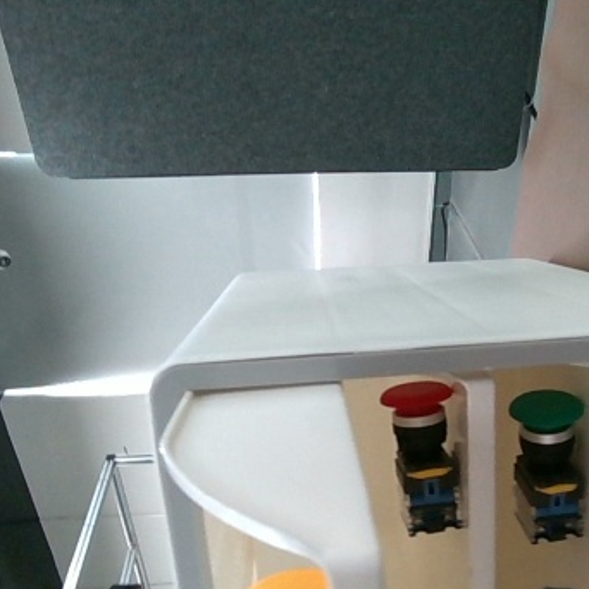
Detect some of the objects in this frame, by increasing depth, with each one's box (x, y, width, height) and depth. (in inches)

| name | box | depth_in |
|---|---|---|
| red push button | [381, 381, 72, 36] | 13.5 |
| green push button | [510, 389, 76, 45] | 13.7 |

